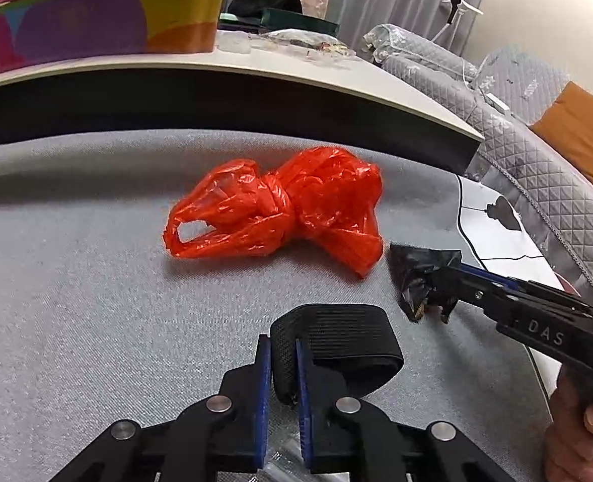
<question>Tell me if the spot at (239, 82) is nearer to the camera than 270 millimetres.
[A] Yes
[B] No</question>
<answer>[A] Yes</answer>
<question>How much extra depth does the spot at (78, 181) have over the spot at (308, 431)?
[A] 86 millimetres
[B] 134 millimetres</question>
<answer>[B] 134 millimetres</answer>
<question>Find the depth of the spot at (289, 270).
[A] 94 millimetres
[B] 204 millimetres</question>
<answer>[B] 204 millimetres</answer>
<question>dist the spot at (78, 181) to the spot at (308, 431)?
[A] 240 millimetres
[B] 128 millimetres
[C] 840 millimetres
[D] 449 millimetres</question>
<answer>[A] 240 millimetres</answer>
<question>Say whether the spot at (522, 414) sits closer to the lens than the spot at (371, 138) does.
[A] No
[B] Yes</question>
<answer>[B] Yes</answer>
